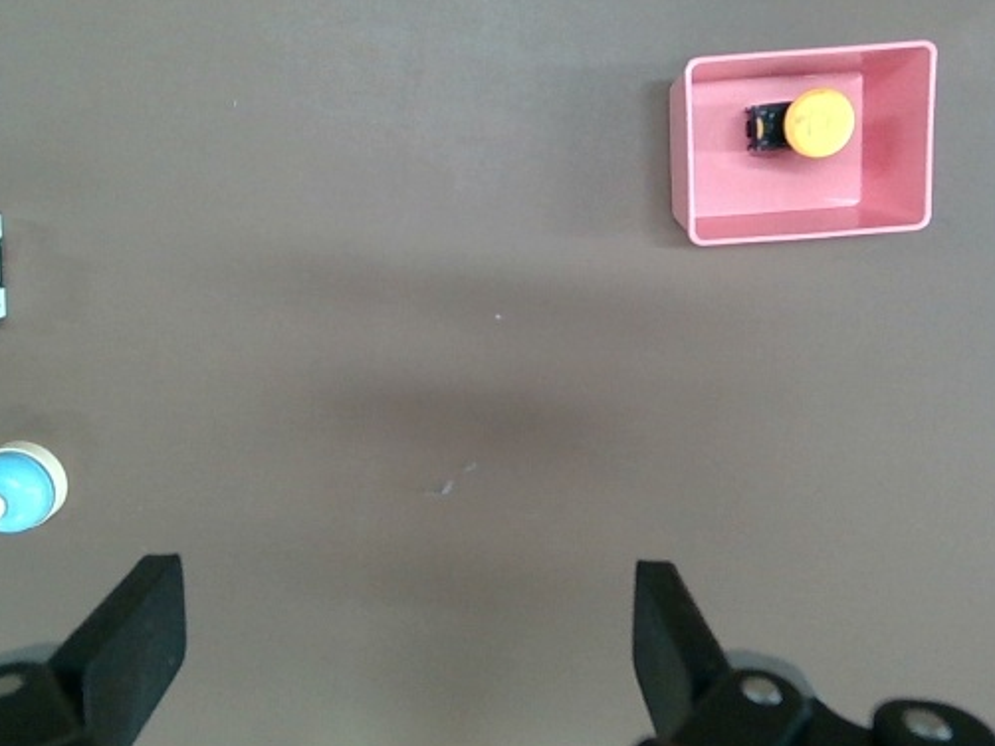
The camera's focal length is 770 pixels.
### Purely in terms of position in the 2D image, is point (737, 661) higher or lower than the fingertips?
lower

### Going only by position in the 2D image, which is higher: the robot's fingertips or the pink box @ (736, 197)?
the pink box @ (736, 197)

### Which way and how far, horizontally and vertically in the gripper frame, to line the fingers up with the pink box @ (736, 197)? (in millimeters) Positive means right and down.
[198, -88]

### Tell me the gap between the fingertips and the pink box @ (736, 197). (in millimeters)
428

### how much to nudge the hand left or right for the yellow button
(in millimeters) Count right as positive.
214

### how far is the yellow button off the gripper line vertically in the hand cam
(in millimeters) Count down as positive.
-133

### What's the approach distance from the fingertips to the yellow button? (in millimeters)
284

